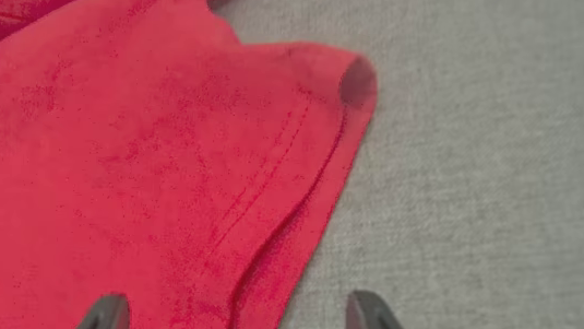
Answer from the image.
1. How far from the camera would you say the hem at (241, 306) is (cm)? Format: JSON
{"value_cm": 13.2}
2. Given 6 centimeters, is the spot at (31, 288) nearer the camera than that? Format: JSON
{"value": false}
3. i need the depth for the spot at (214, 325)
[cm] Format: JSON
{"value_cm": 12.8}
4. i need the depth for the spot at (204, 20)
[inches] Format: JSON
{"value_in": 7.4}
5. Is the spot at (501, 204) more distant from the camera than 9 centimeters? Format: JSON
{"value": true}
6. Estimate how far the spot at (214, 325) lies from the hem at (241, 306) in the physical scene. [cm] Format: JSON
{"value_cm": 0.8}
